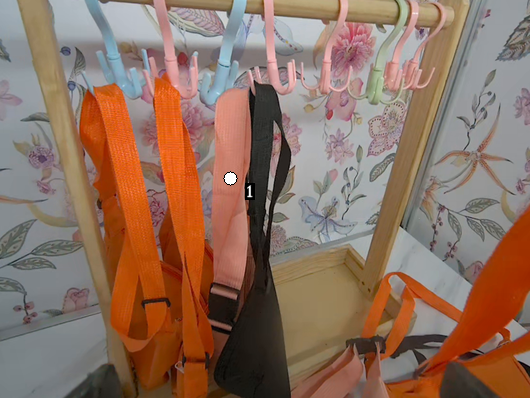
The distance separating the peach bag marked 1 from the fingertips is 31.1 cm.
